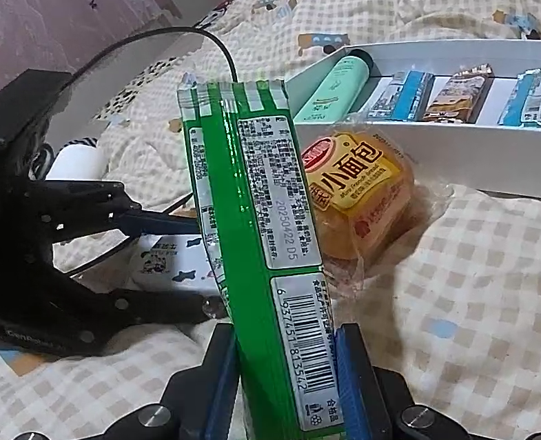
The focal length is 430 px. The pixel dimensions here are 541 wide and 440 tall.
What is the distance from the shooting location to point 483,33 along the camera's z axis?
359 mm

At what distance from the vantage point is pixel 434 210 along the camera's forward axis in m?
0.21

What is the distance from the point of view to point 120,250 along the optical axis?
290 millimetres

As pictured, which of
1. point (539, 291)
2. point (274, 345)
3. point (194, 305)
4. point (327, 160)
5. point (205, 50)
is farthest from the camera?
point (205, 50)

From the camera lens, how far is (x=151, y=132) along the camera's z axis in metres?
0.60

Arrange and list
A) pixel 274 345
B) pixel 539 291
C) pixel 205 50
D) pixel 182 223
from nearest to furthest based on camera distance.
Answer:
pixel 274 345
pixel 539 291
pixel 182 223
pixel 205 50

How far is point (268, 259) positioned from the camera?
125 millimetres

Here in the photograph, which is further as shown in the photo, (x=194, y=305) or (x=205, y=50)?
(x=205, y=50)

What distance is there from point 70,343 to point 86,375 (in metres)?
0.04

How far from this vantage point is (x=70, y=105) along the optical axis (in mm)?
1606

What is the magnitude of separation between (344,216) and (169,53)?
55.40 inches

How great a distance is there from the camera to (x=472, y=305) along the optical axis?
15.4 cm

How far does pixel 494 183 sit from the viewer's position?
8.04 inches

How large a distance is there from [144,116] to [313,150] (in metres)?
0.58

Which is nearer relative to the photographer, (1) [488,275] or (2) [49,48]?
(1) [488,275]

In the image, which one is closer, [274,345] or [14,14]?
[274,345]

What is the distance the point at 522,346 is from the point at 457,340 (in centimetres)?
2.6

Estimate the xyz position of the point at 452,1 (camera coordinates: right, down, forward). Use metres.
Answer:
(0.205, -0.251, 0.408)

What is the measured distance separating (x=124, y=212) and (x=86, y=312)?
87 mm

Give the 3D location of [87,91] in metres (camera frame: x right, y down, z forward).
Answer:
(-0.784, -0.549, 1.646)

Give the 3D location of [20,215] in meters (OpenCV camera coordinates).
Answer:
(-0.151, -0.003, 0.225)

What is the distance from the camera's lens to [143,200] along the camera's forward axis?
50.0cm

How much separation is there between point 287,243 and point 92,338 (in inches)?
4.67
